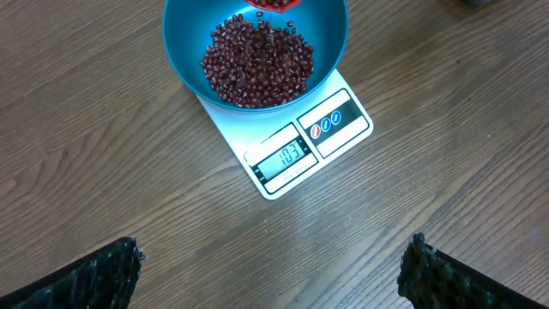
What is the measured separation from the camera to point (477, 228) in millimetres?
319

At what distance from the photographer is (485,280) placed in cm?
6.7

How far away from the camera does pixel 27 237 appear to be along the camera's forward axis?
324 mm

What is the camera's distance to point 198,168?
332 millimetres

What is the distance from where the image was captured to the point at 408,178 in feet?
1.075

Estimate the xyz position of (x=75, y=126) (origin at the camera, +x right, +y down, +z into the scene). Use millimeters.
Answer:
(-249, -36, 341)

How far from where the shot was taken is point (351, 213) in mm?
323

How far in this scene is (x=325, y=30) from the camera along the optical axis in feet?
0.942

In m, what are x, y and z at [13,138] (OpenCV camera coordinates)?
(-0.325, -0.021, 0.341)

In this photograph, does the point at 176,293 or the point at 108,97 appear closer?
the point at 176,293

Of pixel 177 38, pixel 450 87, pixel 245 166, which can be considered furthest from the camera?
pixel 450 87

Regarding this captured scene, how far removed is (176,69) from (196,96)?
0.345ft

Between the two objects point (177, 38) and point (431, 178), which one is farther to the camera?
point (431, 178)

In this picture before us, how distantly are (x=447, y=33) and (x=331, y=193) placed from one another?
25.4 centimetres

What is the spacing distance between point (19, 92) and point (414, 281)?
467 mm

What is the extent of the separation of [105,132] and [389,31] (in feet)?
1.238

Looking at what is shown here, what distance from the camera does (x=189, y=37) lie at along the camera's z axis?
28.5 centimetres

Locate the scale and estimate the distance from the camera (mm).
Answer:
[344,116], 320 mm
